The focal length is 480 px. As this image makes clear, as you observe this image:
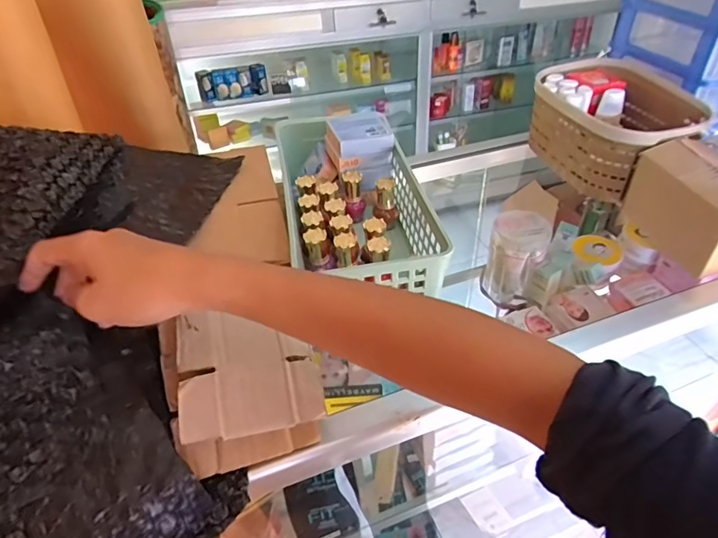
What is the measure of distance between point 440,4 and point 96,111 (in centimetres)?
144.5

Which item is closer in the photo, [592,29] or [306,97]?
[306,97]

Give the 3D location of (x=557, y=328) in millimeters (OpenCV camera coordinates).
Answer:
(299, 89, 714)

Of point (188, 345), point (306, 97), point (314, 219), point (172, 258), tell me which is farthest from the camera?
point (306, 97)

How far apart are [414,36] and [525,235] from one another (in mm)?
1337

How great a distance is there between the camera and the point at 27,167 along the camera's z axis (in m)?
0.39

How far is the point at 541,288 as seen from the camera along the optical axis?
2.375ft

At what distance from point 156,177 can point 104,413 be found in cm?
26.3

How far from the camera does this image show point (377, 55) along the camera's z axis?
1.88 metres

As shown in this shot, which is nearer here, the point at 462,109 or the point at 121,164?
the point at 121,164

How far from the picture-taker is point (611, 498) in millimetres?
233

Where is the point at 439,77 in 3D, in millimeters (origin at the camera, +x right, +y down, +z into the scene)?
(340, -805, 2015)

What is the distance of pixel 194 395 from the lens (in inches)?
13.35

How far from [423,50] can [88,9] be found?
4.719 ft

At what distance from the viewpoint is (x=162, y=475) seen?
32.1cm

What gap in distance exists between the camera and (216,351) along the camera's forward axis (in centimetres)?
36.6

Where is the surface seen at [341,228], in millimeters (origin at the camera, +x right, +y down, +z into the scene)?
(-16, -40, 478)

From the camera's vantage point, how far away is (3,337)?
32.2 cm

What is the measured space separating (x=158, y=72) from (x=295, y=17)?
1173 millimetres

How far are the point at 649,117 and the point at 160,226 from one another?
0.64 meters

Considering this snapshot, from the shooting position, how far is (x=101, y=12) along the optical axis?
1.924ft

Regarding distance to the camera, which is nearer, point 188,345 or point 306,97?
point 188,345

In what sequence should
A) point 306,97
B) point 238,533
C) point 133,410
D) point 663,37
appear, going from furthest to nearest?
point 306,97 → point 238,533 → point 663,37 → point 133,410
